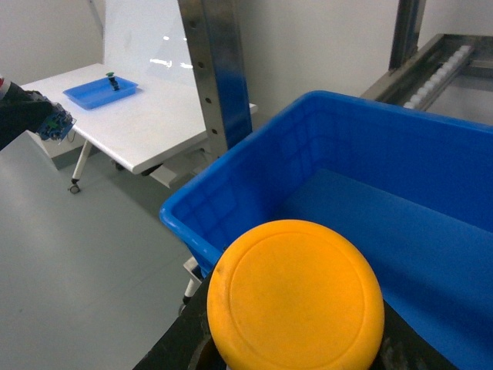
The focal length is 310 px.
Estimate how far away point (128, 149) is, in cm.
90.4
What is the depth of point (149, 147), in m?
0.901
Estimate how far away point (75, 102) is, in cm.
131.3
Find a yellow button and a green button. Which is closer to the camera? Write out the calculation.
Yellow button: pixel (296, 297), depth ≈ 6.6 cm
Green button: pixel (113, 79), depth ≈ 137.1 cm
Compare the depths: 6.6 < 137.1
Answer: yellow button
